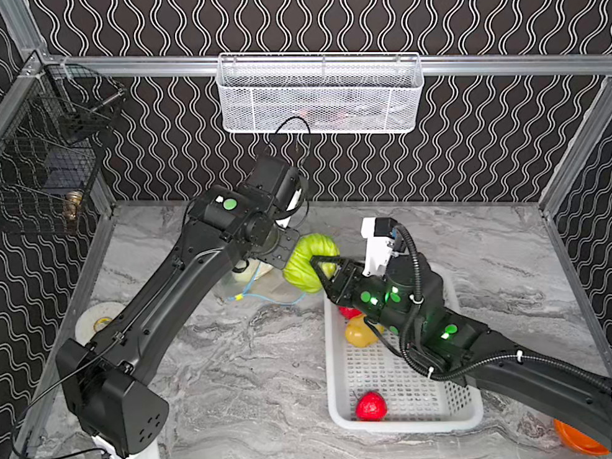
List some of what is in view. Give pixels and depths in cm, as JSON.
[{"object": "red toy fruit front", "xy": [370, 406], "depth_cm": 82.9}]
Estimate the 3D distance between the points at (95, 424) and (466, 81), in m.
0.956
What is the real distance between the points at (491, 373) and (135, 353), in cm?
39.6
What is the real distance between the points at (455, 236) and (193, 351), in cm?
69.2
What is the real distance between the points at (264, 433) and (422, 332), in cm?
42.1
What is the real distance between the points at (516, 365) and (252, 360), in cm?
55.8
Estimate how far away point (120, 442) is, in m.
0.473
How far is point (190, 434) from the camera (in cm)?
86.0
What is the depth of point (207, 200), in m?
0.546
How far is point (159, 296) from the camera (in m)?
0.484
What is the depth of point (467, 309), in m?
1.028
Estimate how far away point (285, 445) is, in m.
0.850
